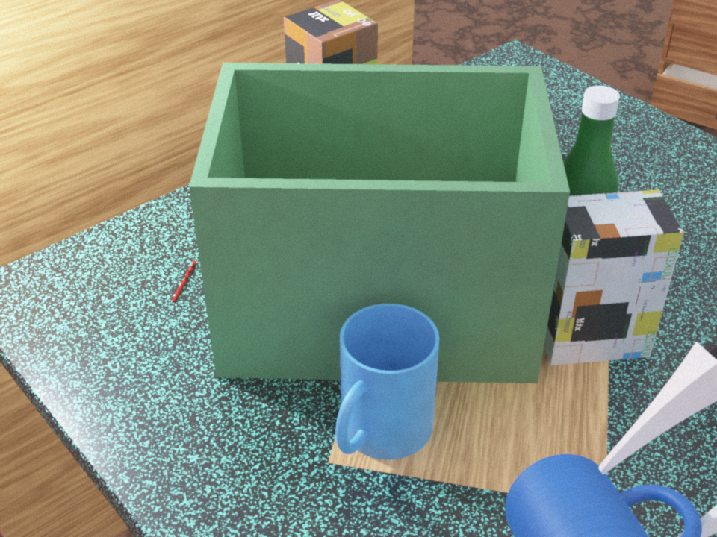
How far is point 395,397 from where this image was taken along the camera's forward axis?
0.795m

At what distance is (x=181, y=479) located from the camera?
831 mm

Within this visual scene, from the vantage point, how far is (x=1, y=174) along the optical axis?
125.2 cm

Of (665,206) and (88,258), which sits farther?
(88,258)

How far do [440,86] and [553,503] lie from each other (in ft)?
1.493

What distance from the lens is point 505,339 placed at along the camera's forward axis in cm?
87.7

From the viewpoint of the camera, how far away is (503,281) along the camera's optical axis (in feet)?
2.731

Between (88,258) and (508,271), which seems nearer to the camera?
(508,271)

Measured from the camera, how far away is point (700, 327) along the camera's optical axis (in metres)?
0.970

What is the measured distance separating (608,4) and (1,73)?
2680 millimetres

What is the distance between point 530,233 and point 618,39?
8.643 feet

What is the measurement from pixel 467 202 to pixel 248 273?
0.197 m

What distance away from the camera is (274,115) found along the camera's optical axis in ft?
3.119

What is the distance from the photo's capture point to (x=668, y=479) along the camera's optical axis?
2.722ft

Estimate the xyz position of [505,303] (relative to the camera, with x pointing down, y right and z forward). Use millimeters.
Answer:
(31, 127, 849)

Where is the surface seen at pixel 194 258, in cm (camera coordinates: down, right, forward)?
(-1.1, -17.6, 105.3)
